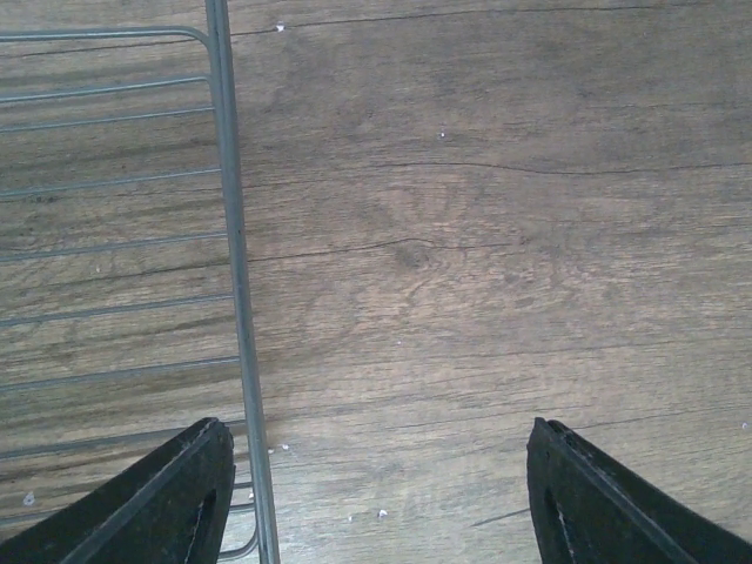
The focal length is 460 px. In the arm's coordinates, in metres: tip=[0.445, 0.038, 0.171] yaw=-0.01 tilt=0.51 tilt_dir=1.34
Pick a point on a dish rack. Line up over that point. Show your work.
Dish rack: at (21, 322)
Where the gripper would land: (346, 364)
Error right in the image: about -0.164 m
Error up in the image: about 0.022 m
Image right, in the arm's axes = (cos(yaw), sin(yaw)) = (cos(-0.01), sin(-0.01)) = (1.000, -0.010)
Image up, in the arm's axes = (-sin(yaw), cos(yaw)) = (0.010, 1.000)
Move = error right * image right + error up * image up = -0.164 * (1.000, -0.010) + 0.022 * (0.010, 1.000) = (-0.164, 0.024) m
Goal = tip + move = (0.445, 0.038) + (-0.164, 0.024) = (0.281, 0.062) m
Length of the move = sqrt((-0.164)^2 + 0.024^2) = 0.166 m
Lined up before moving (within 0.02 m)? 0.166 >= 0.02, so no
